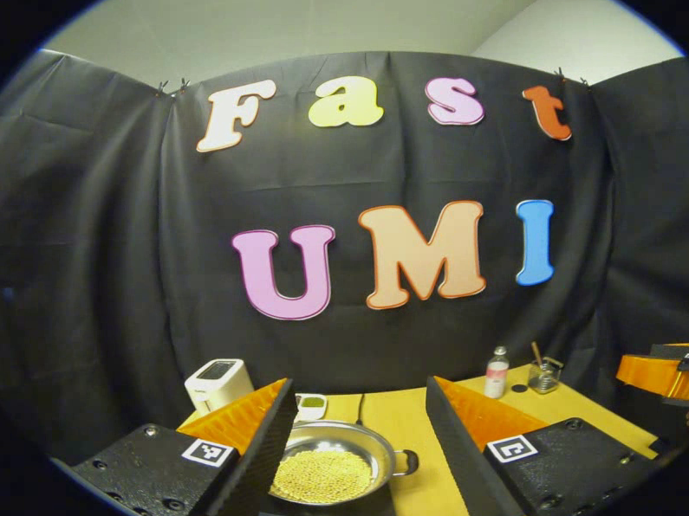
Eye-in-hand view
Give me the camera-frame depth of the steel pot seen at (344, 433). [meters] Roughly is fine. 0.44 meters
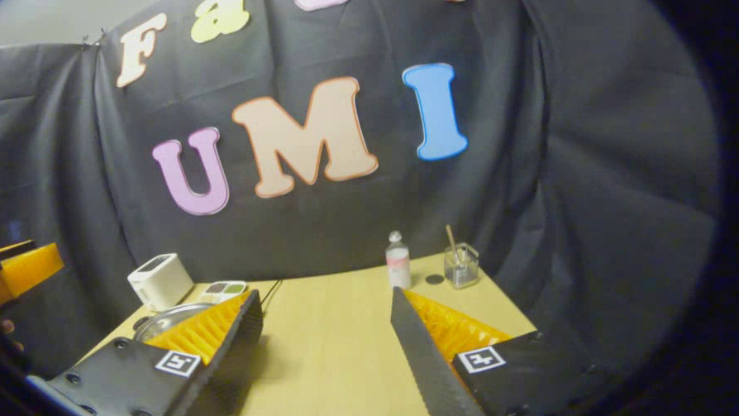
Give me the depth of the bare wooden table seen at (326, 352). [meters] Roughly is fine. 0.50 meters
